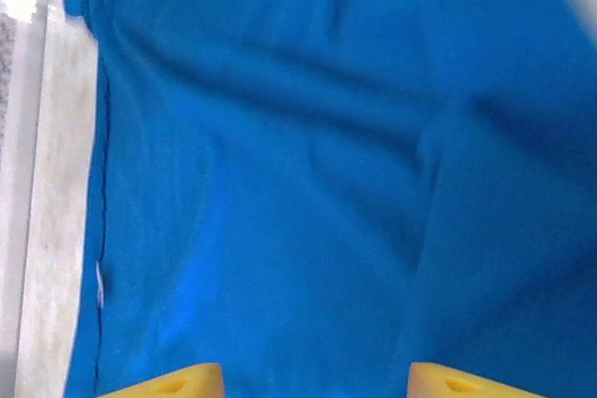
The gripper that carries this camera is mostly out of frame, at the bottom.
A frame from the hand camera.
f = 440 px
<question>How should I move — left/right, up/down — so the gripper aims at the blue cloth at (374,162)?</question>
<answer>2.4 centimeters to the right, 1.6 centimeters up</answer>
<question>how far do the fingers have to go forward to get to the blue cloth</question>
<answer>9.8 centimeters</answer>
